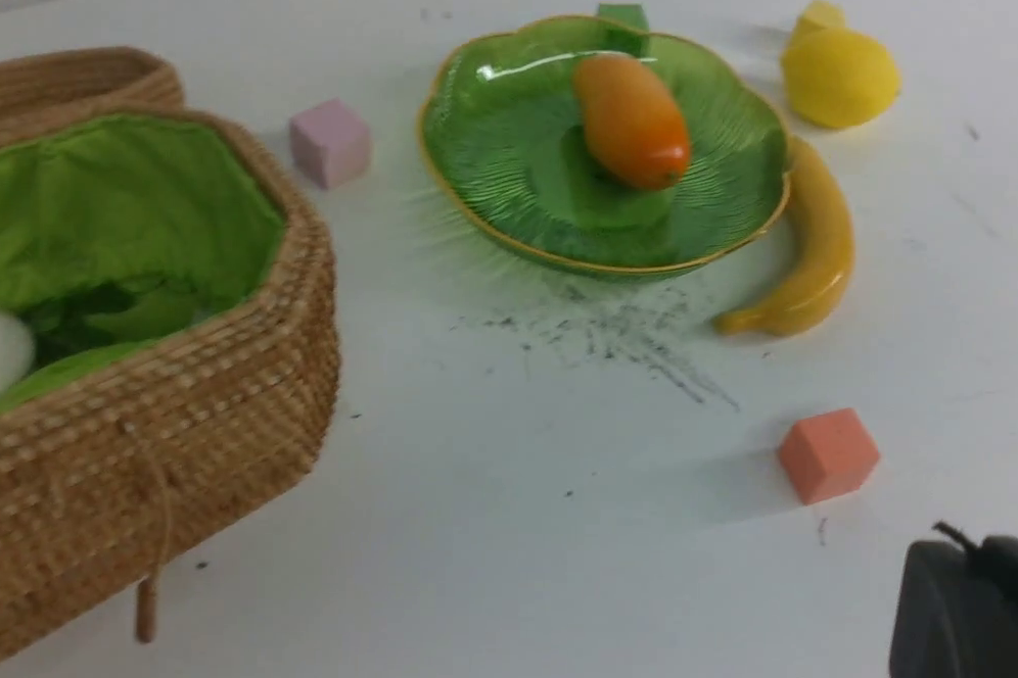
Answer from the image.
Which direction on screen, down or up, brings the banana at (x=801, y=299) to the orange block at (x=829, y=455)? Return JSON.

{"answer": "down"}

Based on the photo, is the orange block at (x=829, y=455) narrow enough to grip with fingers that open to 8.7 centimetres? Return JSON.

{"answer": true}

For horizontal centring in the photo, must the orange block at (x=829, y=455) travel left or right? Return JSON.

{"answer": "left"}

